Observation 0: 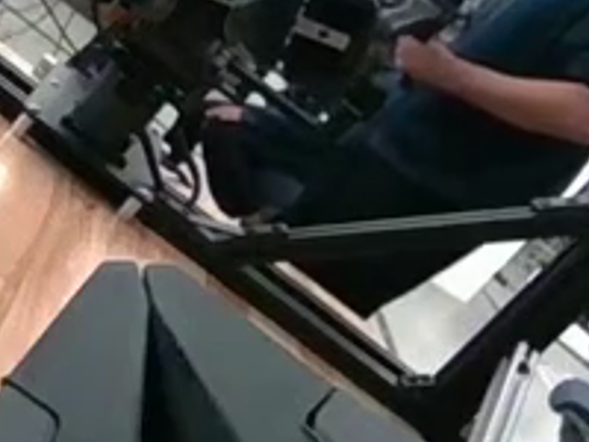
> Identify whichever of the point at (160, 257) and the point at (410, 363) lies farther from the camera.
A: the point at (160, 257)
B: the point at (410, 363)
B
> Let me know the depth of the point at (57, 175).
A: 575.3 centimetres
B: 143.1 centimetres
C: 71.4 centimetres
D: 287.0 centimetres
C
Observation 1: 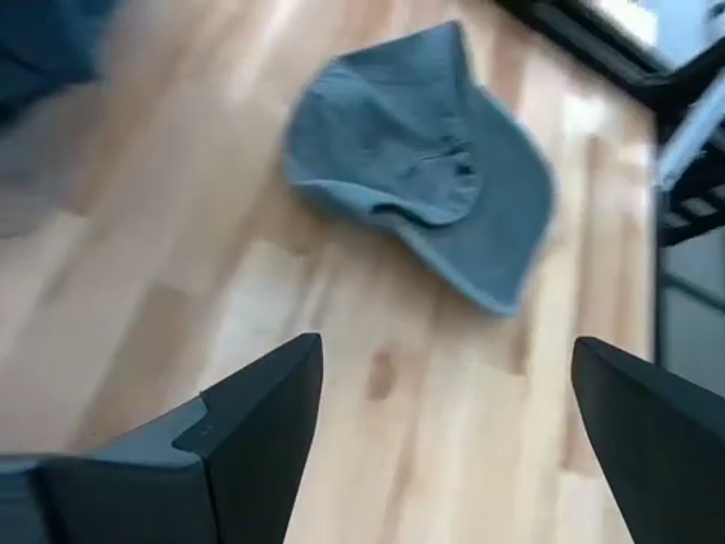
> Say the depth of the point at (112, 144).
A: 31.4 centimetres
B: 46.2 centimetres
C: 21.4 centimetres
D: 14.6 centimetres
A
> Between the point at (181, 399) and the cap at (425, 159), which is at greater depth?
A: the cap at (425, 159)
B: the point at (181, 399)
A
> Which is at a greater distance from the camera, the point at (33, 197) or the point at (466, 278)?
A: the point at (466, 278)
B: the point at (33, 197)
A
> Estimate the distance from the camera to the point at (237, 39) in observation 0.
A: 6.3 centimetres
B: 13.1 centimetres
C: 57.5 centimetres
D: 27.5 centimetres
C
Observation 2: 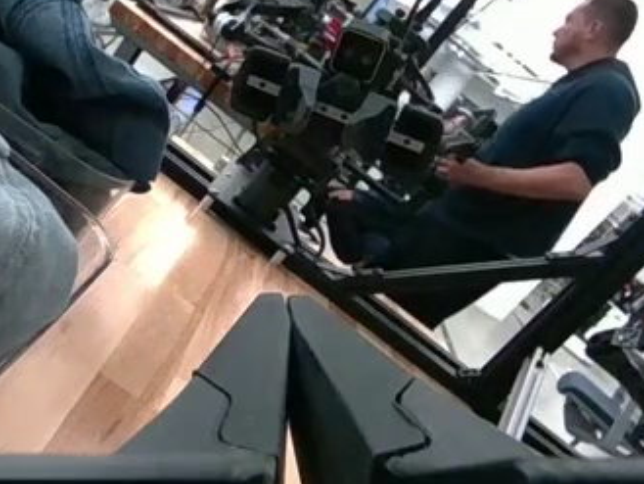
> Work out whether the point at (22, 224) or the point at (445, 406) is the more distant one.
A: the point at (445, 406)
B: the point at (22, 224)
B
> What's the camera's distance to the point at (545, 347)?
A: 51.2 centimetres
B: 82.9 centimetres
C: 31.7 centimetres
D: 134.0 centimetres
B
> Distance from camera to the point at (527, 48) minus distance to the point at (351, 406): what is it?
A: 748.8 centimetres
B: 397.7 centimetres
B
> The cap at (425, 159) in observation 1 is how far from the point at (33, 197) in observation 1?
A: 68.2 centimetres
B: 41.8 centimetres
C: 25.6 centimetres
C
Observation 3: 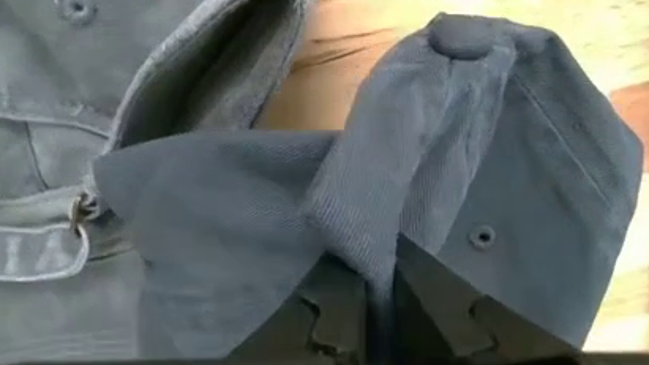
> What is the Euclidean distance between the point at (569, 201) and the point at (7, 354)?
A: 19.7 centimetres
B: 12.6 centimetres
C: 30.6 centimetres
A
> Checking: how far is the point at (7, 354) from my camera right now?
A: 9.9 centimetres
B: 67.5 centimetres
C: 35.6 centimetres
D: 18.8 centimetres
D
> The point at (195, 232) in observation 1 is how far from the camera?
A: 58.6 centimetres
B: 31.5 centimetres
B
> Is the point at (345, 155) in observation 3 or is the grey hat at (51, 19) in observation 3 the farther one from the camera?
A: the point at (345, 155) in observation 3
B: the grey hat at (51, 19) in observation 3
B
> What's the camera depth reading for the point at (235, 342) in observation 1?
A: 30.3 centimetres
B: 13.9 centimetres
A
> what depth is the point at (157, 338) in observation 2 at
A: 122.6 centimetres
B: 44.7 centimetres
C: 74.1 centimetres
B
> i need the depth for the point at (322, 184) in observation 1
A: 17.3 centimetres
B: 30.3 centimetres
B
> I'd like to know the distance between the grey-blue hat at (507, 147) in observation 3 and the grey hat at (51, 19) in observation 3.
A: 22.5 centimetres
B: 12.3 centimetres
B
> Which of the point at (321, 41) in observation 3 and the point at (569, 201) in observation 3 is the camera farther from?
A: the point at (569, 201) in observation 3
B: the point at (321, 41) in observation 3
B
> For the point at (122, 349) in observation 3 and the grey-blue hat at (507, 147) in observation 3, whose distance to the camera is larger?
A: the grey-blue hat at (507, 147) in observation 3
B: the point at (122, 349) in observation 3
B
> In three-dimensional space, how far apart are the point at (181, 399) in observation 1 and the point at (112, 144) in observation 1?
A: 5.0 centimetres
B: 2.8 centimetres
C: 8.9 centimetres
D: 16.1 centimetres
D
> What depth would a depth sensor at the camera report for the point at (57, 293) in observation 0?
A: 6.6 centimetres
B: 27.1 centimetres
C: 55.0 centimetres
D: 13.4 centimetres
C
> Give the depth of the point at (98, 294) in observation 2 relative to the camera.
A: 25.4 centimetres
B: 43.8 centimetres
B
